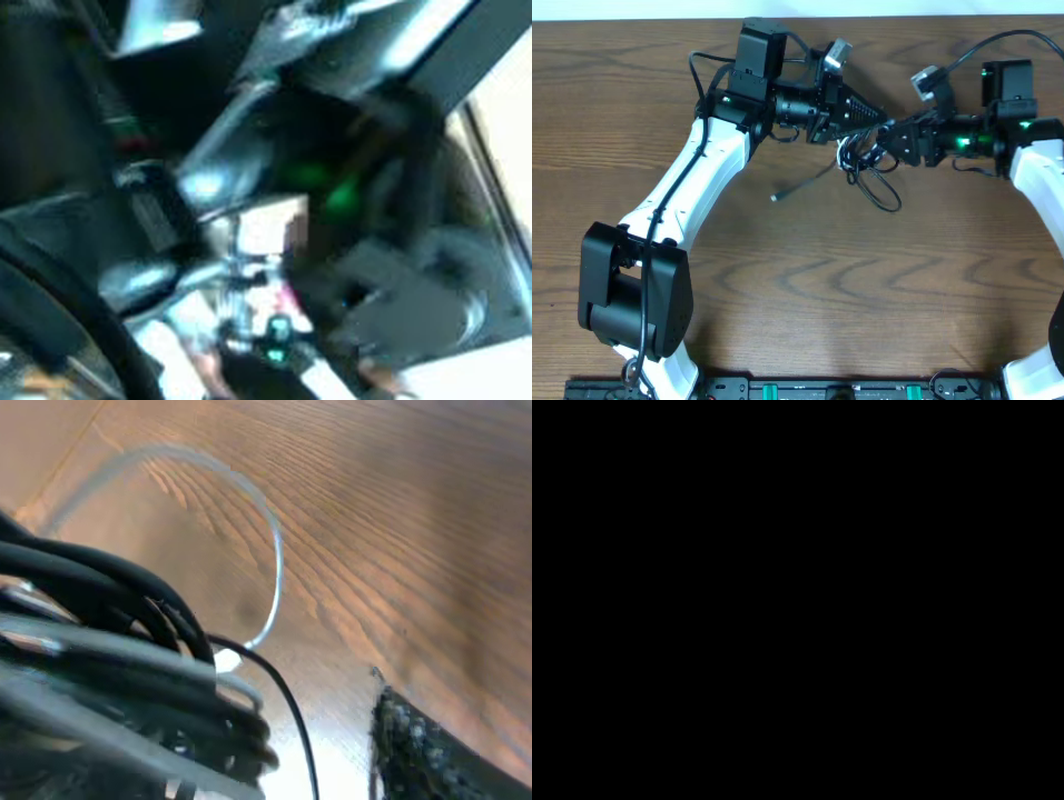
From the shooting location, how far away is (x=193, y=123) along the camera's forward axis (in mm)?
147

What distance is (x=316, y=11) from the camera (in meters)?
0.114

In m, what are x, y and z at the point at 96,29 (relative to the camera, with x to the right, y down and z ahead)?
(-0.033, -0.033, 0.125)

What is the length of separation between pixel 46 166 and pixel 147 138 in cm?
2.5

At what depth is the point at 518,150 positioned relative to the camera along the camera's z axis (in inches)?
33.76

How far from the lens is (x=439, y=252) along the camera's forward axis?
23.7 centimetres

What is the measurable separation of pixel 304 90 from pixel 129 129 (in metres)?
0.077

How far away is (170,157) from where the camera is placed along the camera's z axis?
152mm

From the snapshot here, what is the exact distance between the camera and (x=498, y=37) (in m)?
0.205

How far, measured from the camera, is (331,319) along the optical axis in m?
0.230

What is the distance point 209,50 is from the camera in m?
0.120

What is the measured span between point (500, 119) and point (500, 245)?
62.7 centimetres

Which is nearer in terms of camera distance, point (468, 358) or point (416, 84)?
point (416, 84)

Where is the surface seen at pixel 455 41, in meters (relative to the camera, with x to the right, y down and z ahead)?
(0.054, -0.046, 0.202)

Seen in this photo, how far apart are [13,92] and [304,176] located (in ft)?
0.375

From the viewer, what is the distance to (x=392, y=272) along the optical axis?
224 mm

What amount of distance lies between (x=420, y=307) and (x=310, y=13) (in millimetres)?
144

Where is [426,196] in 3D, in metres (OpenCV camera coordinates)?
(0.050, -0.001, 0.222)

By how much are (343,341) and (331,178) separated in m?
0.056
